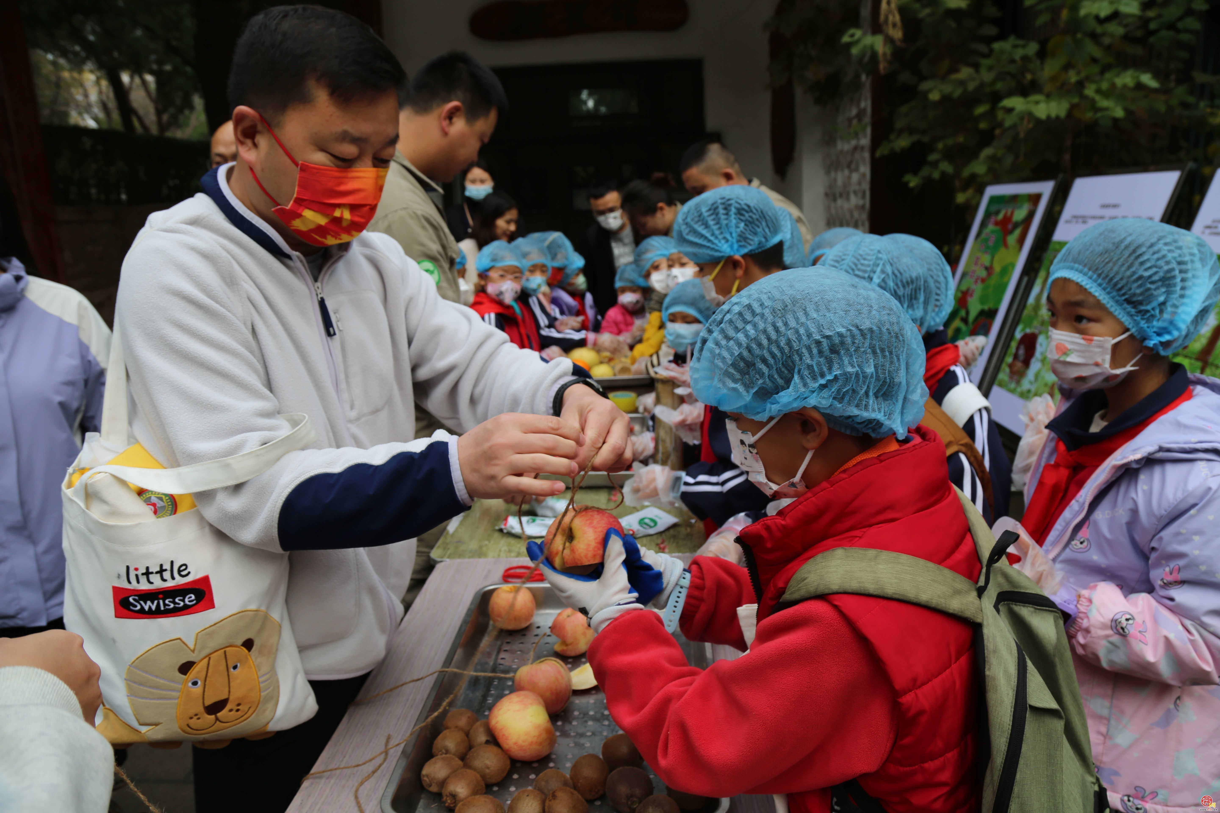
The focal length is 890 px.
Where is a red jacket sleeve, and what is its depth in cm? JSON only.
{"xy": [752, 705], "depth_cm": 78.6}
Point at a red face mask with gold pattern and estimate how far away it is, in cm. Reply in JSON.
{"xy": [327, 200], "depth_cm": 106.3}
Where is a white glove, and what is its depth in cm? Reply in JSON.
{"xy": [594, 586], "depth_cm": 100.0}
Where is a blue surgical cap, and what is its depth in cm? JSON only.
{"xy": [813, 354], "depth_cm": 86.6}
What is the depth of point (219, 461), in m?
0.902
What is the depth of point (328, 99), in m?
1.038
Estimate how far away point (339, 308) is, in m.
1.125
